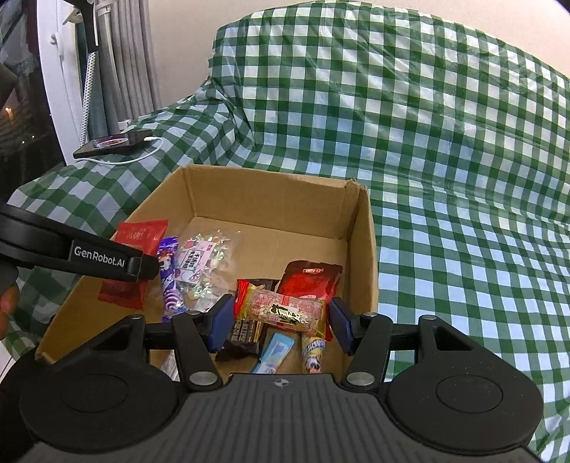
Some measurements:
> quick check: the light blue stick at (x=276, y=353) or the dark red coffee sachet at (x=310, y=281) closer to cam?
the light blue stick
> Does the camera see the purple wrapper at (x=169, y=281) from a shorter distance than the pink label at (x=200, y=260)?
yes
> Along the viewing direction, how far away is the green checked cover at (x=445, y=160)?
roughly 51.7 cm
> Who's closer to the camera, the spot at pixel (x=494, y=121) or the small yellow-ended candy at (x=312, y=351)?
the small yellow-ended candy at (x=312, y=351)
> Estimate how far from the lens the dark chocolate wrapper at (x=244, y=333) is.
roughly 27.0 cm
